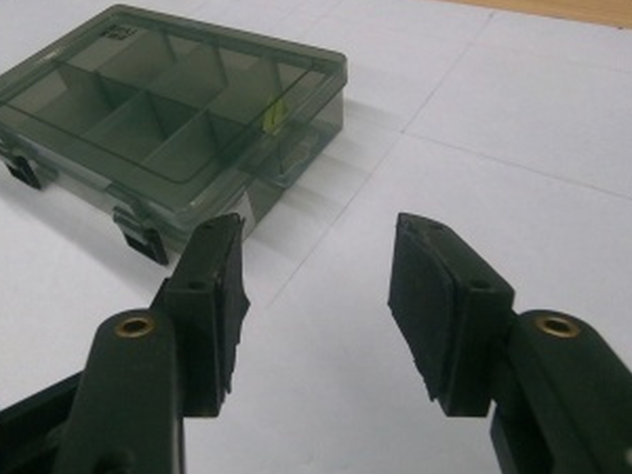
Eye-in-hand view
Say the depth of the box located at <152, 104>. Give it in cm.
About 26.5 cm

Say the depth of the spot at pixel <327, 135>. Give it in cm.
About 26.8 cm

Say the depth of the spot at pixel <247, 468>. Give it in cm.
About 16.7 cm

Say the depth of the spot at pixel <159, 380>. Give it in cm.
About 5.9 cm

Say the depth of the spot at pixel <546, 186>. Give it in cm.
About 23.6 cm

Say the depth of the spot at pixel <531, 83>. Give it in cm.
About 28.9 cm

Range to the spot at pixel <30, 178>? Give it in cm.
About 26.9 cm

